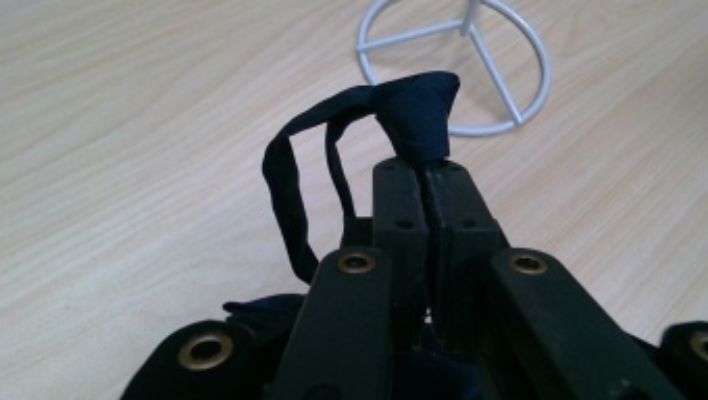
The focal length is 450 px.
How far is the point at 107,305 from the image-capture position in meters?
0.224

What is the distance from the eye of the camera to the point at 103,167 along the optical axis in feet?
0.839

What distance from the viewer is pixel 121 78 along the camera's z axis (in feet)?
0.927

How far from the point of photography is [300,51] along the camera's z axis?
305 millimetres

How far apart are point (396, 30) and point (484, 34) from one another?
0.217 ft

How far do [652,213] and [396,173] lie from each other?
0.242 m

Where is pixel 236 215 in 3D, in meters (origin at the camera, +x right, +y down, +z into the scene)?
(-0.063, 0.008, 0.250)

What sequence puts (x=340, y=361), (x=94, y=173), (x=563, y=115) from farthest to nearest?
(x=563, y=115) → (x=94, y=173) → (x=340, y=361)

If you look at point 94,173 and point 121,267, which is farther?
point 94,173

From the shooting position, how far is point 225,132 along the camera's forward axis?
272 mm

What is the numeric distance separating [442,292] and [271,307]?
0.154 m

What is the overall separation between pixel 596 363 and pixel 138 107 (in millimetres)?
281

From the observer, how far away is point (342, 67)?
30.2cm

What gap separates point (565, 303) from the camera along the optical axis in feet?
0.214

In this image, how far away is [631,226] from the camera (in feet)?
0.884

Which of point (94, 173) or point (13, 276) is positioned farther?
point (94, 173)

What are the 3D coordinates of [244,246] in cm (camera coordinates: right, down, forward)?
(-5.7, 2.5, 24.3)

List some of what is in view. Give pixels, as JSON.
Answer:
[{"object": "dark blue fabric band", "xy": [415, 119]}]
